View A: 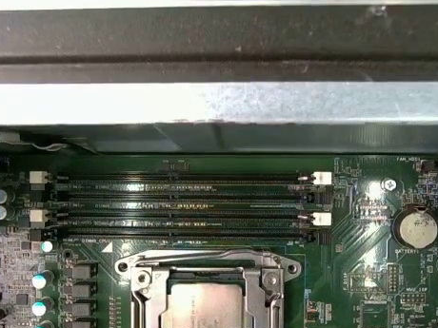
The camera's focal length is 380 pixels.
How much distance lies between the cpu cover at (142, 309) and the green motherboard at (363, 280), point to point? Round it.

They're about 12 cm apart.

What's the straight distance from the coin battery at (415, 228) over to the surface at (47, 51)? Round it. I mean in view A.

They're about 20 cm apart.

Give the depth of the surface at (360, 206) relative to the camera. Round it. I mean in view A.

I'd say 21 cm.

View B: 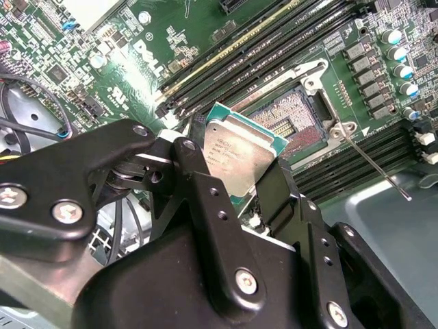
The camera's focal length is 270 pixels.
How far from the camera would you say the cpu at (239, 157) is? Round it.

The camera is 15 cm from the cpu at (239, 157).

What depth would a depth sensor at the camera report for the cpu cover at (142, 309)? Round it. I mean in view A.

Estimated at 20 cm.

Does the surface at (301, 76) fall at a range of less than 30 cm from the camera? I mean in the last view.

yes

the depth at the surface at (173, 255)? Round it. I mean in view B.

Somewhere near 7 cm.

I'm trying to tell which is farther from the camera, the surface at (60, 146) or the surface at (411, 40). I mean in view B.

The surface at (411, 40) is deeper.

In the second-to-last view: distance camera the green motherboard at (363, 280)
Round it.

About 20 cm.

